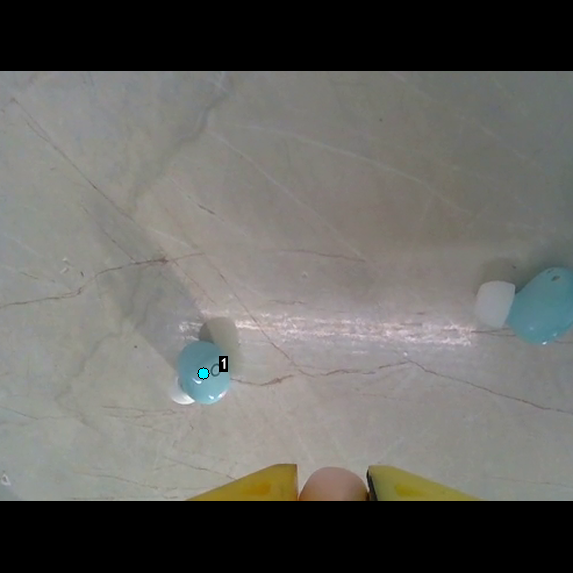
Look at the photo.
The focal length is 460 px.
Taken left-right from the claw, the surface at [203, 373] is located 4.0cm to the left.
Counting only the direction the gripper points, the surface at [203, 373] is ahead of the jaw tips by 5.3cm.
